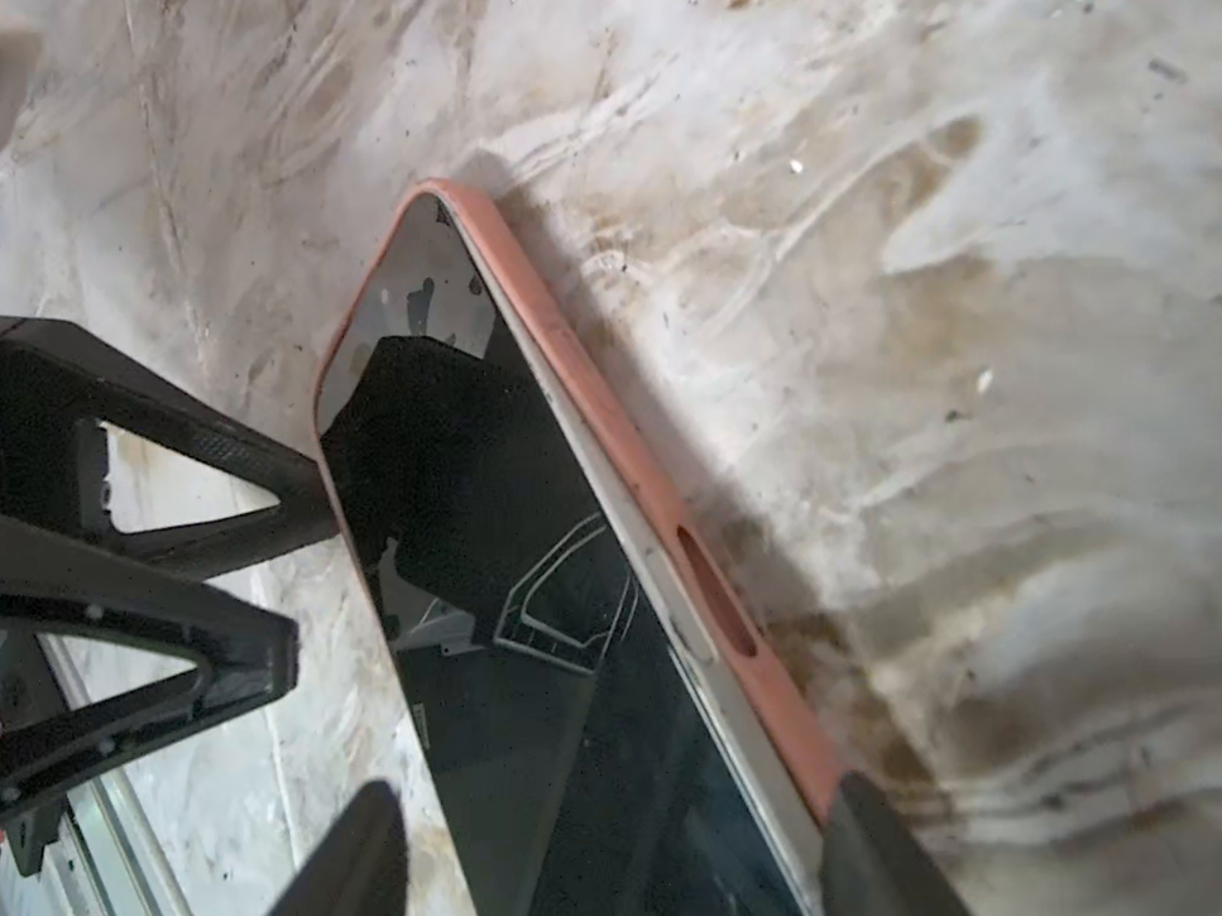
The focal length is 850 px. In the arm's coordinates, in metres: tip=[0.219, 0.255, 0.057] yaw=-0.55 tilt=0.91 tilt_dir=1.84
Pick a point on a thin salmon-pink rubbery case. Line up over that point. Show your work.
Thin salmon-pink rubbery case: pixel (798, 737)
Where the gripper would land: (740, 759)
Offset right in the picture ≈ 0.004 m
Offset up in the picture ≈ 0.001 m
Picture right, in the arm's axes = (cos(yaw), sin(yaw)) = (cos(-0.55), sin(-0.55)) = (0.853, -0.523)
Picture up, in the arm's axes = (-sin(yaw), cos(yaw)) = (0.523, 0.853)
Move = offset right × picture right + offset up × picture up = 0.004 × (0.853, -0.523) + 0.001 × (0.523, 0.853) = (0.004, -0.001) m
Target = tip + move = (0.219, 0.255) + (0.004, -0.001) = (0.223, 0.254) m
Length of the move = √(0.004² + (-0.001)²) = 0.004 m
Lined up already (within 0.02 m)? 0.004 < 0.02, so yes
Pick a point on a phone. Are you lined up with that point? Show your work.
Phone: pixel (628, 752)
Where the gripper would land: (740, 759)
Offset right in the picture ≈ -0.020 m
Offset up in the picture ≈ -0.004 m
Picture right, in the arm's axes = (cos(yaw), sin(yaw)) = (cos(-0.55), sin(-0.55)) = (0.853, -0.523)
Picture up, in the arm's axes = (-sin(yaw), cos(yaw)) = (0.523, 0.853)
Move = offset right × picture right + offset up × picture up = -0.020 × (0.853, -0.523) + (-0.004) × (0.523, 0.853) = (-0.019, 0.007) m
Target = tip + move = (0.219, 0.255) + (-0.019, 0.007) = (0.200, 0.262) m
Length of the move = √((-0.019)² + 0.007²) = 0.02025 m
Lined up (within 0.02 m)? 0.02025 ≥ 0.02, so no
